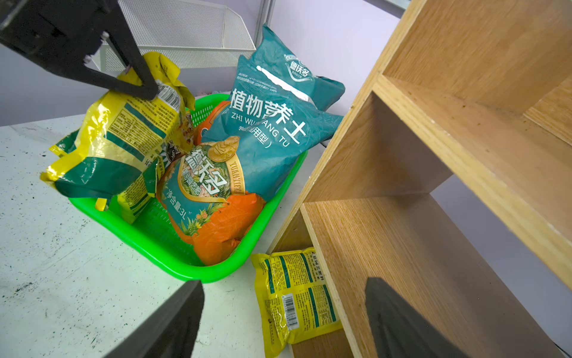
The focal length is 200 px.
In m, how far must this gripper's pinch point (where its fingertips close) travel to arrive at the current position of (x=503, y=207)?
0.105

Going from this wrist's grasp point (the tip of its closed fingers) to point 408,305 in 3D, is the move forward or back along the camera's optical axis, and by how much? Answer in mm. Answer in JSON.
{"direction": "back", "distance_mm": 21}

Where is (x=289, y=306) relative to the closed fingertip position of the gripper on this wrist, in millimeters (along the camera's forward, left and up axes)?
(196, -10, -127)

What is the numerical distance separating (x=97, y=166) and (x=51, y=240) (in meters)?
0.210

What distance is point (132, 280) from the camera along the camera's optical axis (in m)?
0.291

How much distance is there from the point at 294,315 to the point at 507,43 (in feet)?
1.153

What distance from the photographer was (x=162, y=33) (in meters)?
0.465

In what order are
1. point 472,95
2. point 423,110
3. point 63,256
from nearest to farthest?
point 423,110, point 472,95, point 63,256

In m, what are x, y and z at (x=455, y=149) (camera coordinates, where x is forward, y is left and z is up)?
(0.106, -0.091, 0.013)

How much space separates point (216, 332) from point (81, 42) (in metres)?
0.331

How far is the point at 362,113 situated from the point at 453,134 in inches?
2.78

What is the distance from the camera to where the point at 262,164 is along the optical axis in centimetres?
30.4

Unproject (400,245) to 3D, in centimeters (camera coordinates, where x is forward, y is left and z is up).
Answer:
(26.0, -15.3, -8.5)

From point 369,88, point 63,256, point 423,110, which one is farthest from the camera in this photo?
point 63,256

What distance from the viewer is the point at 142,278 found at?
0.297 m

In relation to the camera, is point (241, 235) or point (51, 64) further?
point (241, 235)

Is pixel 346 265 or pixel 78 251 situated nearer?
pixel 346 265

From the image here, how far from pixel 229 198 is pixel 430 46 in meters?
0.269

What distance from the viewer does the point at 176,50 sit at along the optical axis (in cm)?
39.3

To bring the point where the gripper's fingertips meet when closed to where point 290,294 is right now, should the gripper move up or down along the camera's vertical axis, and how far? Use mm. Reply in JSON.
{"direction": "down", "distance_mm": 116}

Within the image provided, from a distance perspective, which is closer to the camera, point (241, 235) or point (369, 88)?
point (369, 88)

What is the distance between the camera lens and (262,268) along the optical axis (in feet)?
1.020

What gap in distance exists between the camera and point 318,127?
0.317 meters

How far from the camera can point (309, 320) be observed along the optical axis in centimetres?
29.1

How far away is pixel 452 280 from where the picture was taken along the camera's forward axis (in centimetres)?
25.0

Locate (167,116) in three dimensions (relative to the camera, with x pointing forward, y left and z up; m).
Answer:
(0.228, 0.131, 0.062)

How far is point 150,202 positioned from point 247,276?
217 mm
